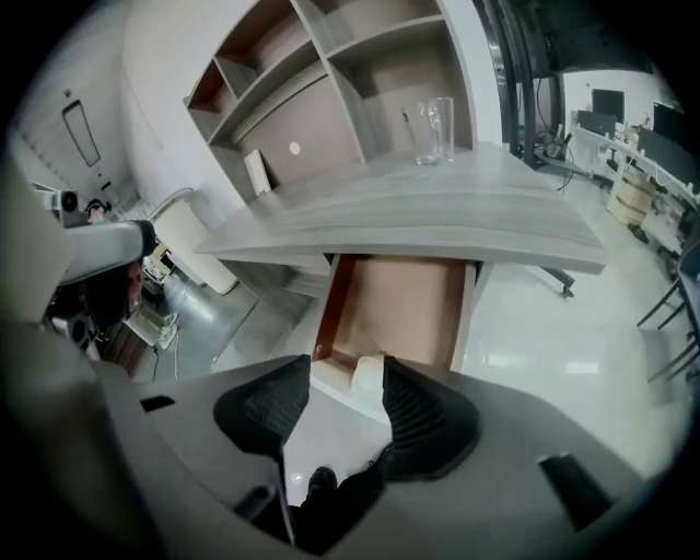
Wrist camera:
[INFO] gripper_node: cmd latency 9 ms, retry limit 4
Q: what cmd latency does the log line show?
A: 9 ms
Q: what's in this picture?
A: A fisheye wrist view of a black-fingered gripper in front of a grey wood-grain desk with an open, empty-looking drawer, shelves behind it and a lab or office around.
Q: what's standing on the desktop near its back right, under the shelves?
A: Clear drinking glasses
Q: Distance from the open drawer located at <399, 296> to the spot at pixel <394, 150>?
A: It's about 43.2 centimetres.
